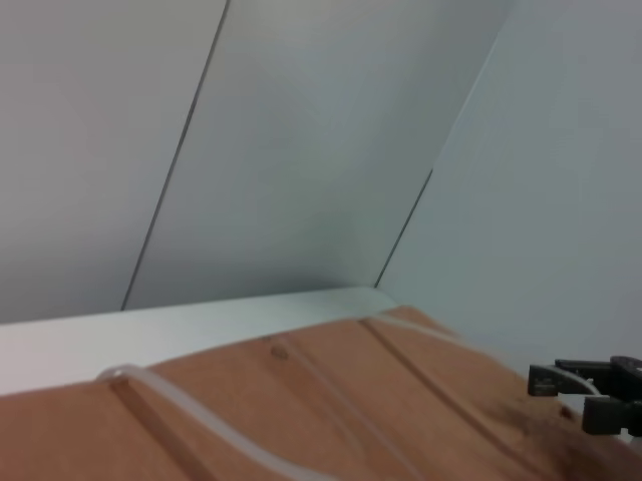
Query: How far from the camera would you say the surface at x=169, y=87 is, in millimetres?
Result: 566 millimetres.
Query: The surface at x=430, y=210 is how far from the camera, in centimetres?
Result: 93.6 centimetres.
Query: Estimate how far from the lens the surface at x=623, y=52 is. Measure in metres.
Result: 0.763 metres.
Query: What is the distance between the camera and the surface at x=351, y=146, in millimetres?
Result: 780 millimetres.
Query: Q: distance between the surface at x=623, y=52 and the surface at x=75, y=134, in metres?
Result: 0.648 metres.
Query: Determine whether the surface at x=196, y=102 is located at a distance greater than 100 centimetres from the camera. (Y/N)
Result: N.
